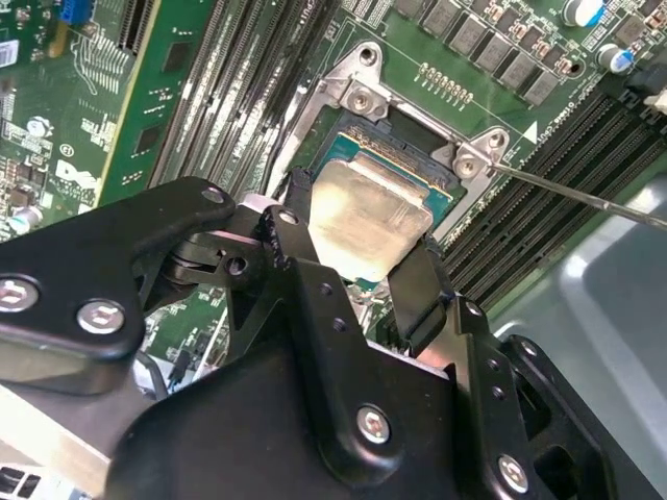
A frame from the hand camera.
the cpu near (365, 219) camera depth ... 14.3 centimetres.
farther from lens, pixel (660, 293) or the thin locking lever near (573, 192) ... Pixel (660, 293).
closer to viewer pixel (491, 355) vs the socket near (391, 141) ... Pixel (491, 355).
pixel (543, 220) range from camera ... 16.6 centimetres.
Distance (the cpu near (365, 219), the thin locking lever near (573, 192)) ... 6.3 centimetres.
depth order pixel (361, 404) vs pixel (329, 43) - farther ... Pixel (329, 43).
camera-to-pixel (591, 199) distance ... 10.9 centimetres.
